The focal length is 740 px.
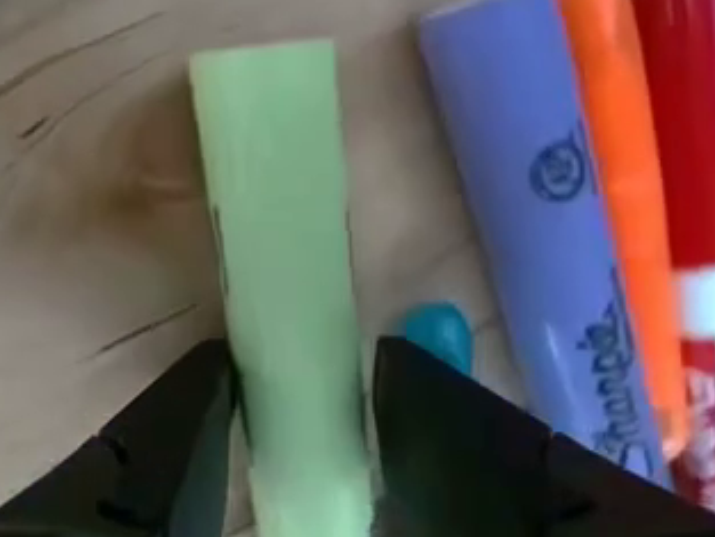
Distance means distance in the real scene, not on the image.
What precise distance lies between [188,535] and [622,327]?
0.219 feet

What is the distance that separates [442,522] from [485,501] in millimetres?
13

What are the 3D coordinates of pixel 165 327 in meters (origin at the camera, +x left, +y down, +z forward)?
(0.026, 0.008, 0.099)

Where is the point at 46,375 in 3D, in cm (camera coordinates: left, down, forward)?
(4.1, 1.4, 9.3)

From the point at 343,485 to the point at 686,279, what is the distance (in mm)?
60

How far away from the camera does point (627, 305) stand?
0.362ft

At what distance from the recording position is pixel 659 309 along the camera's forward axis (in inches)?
4.66

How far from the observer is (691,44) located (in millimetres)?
111

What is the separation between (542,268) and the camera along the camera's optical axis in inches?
4.09

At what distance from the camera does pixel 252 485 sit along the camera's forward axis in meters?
0.107

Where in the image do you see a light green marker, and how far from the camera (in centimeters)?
[272,220], 9.4 centimeters

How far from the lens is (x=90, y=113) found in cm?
9.1

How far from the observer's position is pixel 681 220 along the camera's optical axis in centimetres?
11.8

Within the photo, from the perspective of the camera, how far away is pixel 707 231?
119 millimetres

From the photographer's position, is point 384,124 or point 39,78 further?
point 384,124

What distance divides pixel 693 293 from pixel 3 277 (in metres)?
0.100
